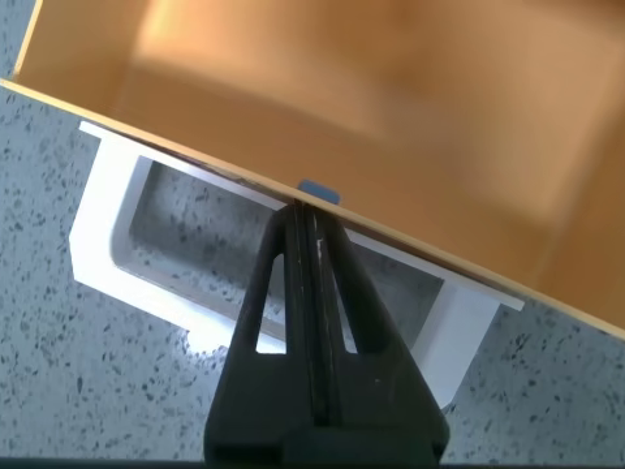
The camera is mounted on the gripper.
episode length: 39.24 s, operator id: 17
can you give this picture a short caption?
black gripper at the edge of an open drawer
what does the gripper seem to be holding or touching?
the edge of an orange-tan drawer or box, by its white handle
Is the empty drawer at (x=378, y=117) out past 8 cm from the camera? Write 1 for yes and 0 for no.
1
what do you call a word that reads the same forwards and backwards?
a palindrome
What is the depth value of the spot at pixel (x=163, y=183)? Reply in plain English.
18.2 cm or so.
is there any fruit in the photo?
no, none in view
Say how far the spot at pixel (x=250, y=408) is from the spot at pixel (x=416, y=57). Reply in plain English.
Roughly 13.6 cm.
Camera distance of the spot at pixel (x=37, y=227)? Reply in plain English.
It's roughly 18.4 cm from the lens.
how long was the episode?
39.24 s
